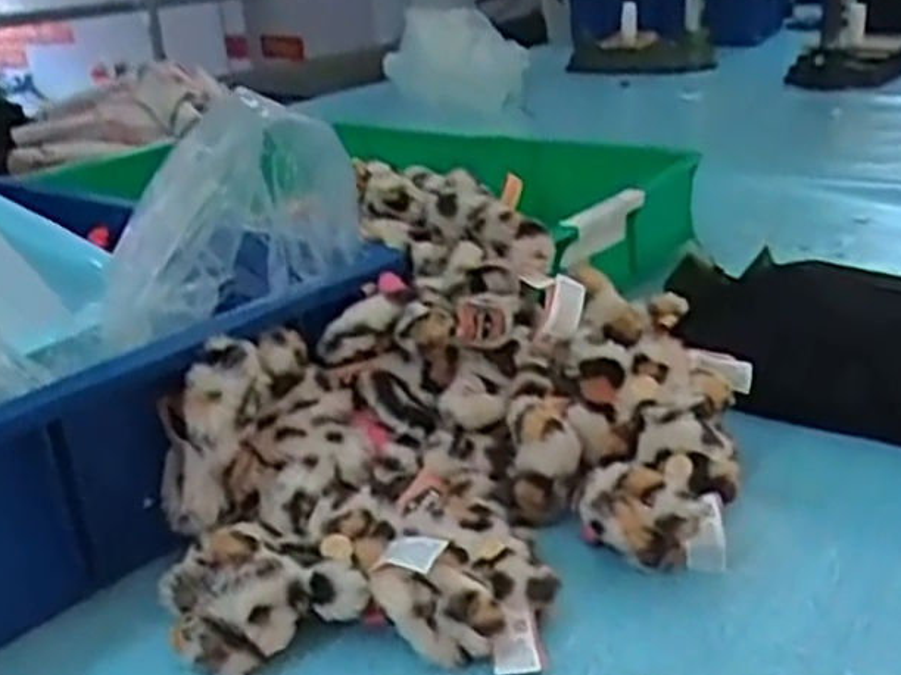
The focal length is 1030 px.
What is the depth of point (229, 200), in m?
0.506
